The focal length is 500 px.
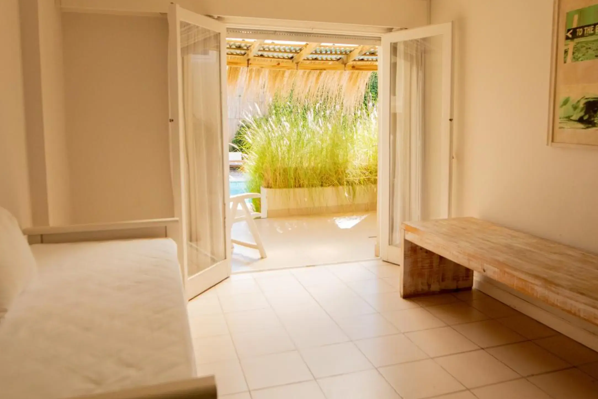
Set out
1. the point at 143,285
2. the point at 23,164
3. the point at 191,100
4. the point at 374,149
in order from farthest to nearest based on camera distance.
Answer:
the point at 374,149
the point at 191,100
the point at 23,164
the point at 143,285

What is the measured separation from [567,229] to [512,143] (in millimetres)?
687

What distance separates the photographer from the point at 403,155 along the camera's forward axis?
4326 millimetres

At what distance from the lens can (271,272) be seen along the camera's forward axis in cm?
424

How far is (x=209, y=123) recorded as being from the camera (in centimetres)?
390

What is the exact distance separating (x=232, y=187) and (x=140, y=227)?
649 centimetres

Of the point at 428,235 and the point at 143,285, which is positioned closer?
the point at 143,285

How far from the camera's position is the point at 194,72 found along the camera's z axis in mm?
3688

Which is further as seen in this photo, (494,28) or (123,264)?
(494,28)

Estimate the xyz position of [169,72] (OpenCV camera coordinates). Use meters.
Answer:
(-0.87, -0.85, 3.33)

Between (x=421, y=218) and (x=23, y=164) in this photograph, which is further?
(x=421, y=218)

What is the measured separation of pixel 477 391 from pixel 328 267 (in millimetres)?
2106

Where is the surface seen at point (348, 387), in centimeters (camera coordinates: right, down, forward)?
(23, 88, 240)

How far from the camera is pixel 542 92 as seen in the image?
2.96 metres

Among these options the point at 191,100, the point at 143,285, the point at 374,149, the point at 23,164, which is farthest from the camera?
the point at 374,149

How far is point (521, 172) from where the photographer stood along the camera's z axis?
3.17m

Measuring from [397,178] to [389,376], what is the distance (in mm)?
2200

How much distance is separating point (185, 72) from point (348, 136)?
148 inches

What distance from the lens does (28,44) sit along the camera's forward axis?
302 cm

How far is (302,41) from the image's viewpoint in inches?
168

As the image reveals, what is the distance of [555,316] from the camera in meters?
2.98

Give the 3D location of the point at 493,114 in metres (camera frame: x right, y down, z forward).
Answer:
(1.36, -0.59, 3.41)

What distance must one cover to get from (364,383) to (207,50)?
8.61 ft
